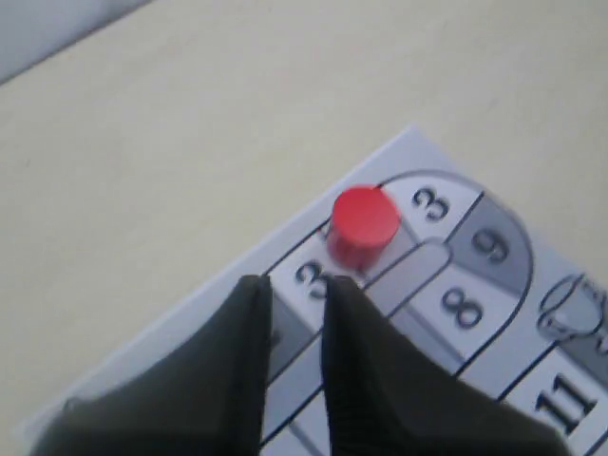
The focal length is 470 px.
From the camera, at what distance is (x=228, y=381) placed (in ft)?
0.224

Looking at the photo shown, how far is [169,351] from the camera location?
0.258m

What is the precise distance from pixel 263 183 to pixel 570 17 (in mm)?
263

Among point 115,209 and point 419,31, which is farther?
point 419,31

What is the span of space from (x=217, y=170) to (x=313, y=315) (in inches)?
4.35

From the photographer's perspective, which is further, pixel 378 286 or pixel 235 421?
pixel 378 286

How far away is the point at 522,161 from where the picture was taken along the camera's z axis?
30.3 cm

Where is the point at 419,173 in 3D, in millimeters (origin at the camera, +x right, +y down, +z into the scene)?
(75, -21, 300)

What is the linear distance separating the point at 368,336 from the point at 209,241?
0.208 m

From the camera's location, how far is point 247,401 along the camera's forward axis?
9.0 centimetres

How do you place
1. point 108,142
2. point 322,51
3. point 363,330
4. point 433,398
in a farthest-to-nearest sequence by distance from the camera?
point 322,51, point 108,142, point 363,330, point 433,398

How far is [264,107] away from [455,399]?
27.6 centimetres

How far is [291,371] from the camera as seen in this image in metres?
0.254

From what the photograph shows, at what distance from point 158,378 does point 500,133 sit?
11.65 inches

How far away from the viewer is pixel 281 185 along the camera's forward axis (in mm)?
296

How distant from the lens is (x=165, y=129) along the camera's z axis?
0.313m

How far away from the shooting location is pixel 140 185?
0.972 ft

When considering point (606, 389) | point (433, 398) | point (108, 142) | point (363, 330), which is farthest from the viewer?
point (108, 142)

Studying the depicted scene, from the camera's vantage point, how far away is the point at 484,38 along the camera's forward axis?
13.53 inches

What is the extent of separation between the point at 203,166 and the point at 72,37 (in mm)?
149

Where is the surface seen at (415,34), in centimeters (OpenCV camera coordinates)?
(8.3, -12.6, 34.5)

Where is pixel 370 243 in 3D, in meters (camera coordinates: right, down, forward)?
(0.033, 0.018, 0.226)
